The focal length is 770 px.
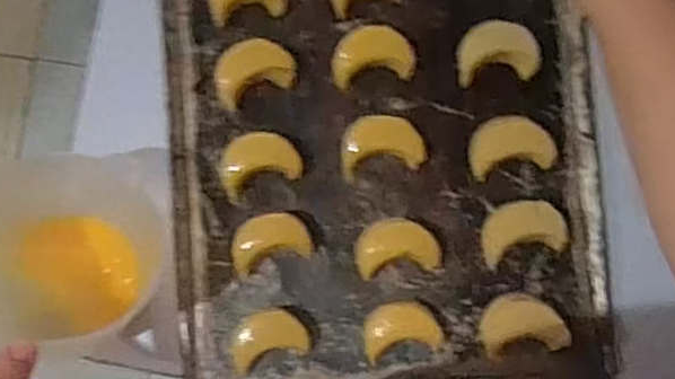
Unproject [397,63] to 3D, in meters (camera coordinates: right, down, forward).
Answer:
(0.048, -0.099, 0.605)

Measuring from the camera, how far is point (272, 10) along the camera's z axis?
24.30 inches

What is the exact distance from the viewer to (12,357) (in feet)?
1.486

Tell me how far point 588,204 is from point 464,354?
0.153 metres

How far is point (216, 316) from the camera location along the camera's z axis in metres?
0.606

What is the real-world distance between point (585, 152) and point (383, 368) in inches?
9.12

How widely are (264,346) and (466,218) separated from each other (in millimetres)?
187

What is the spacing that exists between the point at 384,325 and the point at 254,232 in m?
0.121

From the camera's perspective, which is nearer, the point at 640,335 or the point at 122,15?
the point at 640,335

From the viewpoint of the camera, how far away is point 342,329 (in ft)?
1.961

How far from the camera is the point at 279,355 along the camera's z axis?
1.958 ft

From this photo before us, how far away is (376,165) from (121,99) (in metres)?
0.221

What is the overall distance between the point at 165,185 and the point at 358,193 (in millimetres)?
152

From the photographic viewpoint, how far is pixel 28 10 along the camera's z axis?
57.83 inches

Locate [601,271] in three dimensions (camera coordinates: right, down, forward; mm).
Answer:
(207, 64, 593)

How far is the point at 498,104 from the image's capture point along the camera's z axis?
0.621 meters

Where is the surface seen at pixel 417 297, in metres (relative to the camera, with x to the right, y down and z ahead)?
(0.063, 0.084, 0.595)

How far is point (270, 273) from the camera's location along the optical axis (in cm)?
61.3

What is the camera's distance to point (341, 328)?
0.598 meters
